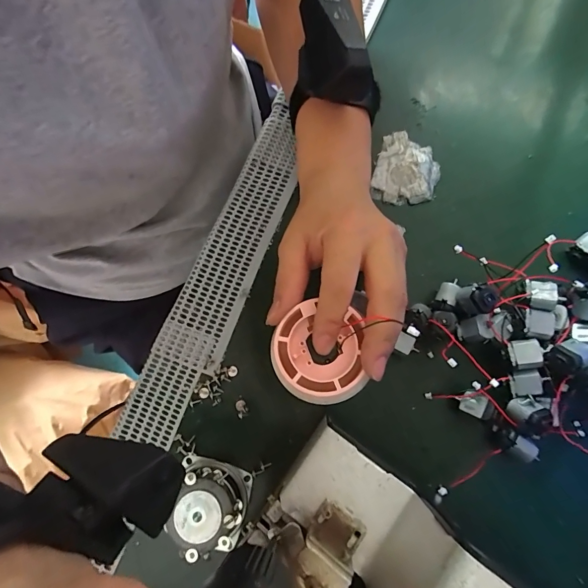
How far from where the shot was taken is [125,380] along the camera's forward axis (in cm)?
91.0

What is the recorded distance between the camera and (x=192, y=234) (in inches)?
14.32

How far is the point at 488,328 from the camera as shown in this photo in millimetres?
257

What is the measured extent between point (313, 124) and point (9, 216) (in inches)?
7.82

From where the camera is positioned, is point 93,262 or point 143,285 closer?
point 93,262

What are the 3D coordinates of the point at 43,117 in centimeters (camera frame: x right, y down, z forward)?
(-12.0, -8.4, 17.5)

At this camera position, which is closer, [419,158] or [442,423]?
[442,423]

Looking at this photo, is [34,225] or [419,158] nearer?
[34,225]

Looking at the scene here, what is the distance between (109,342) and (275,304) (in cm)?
33.0

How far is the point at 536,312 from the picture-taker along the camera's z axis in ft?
0.822

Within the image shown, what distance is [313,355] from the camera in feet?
0.694

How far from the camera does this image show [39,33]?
163 millimetres

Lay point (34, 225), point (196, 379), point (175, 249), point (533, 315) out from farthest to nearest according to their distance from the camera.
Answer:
point (175, 249) > point (196, 379) > point (533, 315) > point (34, 225)

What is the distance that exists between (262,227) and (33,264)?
0.747 ft

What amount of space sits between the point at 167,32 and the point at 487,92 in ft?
1.383

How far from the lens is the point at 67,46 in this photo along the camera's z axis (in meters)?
0.175

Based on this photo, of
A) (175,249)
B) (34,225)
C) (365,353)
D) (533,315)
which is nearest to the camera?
(365,353)

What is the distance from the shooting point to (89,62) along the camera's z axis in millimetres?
182

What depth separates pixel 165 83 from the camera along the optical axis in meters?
0.210

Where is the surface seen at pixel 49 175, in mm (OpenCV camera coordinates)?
(-128, -62, 191)

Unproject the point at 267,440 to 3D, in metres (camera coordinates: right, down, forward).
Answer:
(-0.022, 0.125, 0.312)

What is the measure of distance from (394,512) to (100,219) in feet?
0.844

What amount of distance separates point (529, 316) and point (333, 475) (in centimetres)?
17.1
